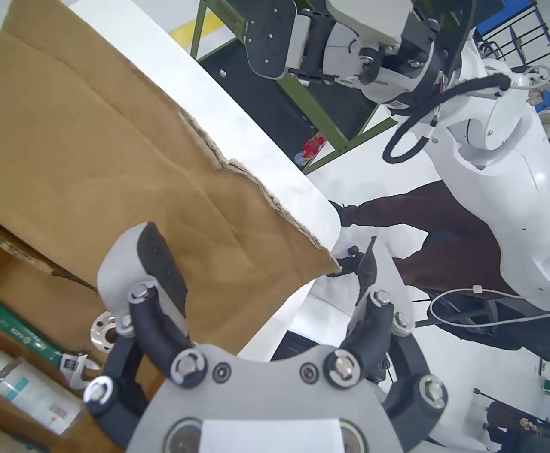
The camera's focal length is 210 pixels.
How long would a straight line from the spot at (x=344, y=186) to the green-framed stand at pixel (x=326, y=125) be? 718 mm
dist the green-handled adjustable wrench at pixel (x=64, y=361) to the spot at (x=429, y=123)? 445 mm
Distance of the spot at (x=420, y=167) relative to the spot at (x=423, y=325)? 1285 mm
How far away does the green-handled adjustable wrench at pixel (x=64, y=361) sit from the point where this was shot? 213 mm
